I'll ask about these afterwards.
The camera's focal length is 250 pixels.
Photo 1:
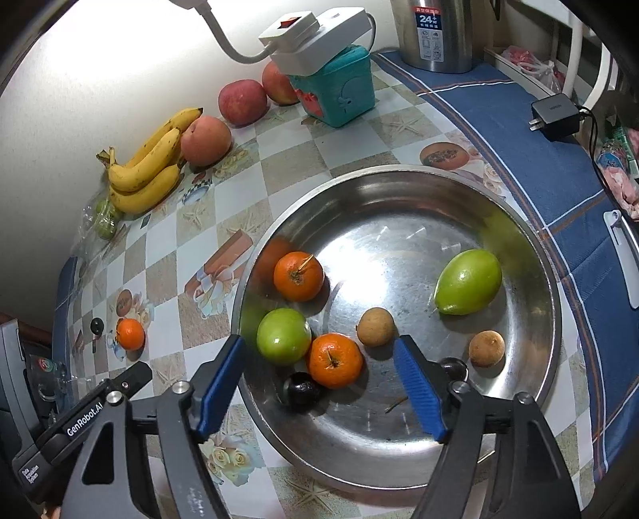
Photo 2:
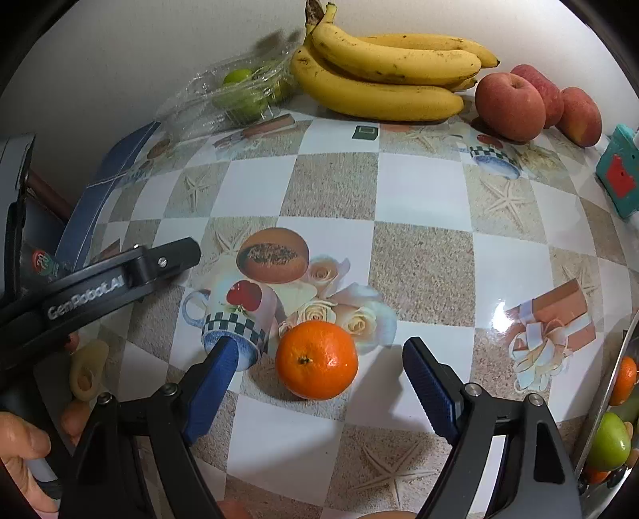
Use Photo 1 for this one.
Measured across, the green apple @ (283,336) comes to 4 cm.
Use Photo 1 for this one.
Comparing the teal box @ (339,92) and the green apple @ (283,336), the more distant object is the teal box.
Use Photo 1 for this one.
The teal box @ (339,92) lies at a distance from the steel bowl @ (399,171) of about 12 cm.
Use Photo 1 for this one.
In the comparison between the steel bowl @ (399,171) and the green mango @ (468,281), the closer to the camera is the green mango.
